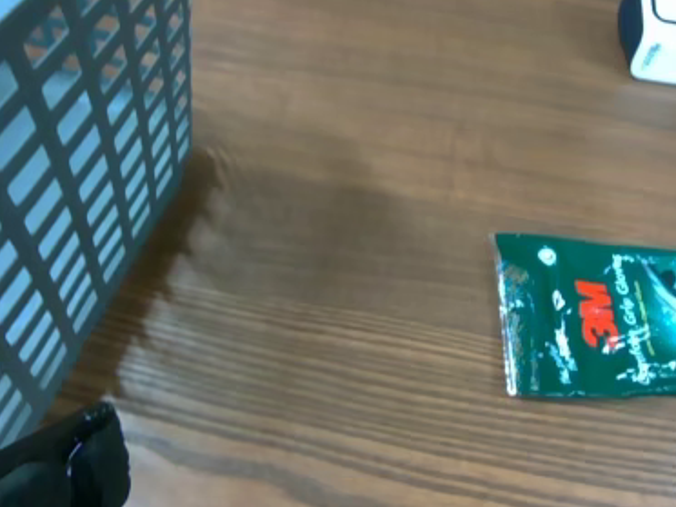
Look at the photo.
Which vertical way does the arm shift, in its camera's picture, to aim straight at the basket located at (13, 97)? up
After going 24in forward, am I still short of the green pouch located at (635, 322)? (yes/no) no
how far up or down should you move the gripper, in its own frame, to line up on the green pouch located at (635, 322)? 7.9in down
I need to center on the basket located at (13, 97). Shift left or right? left
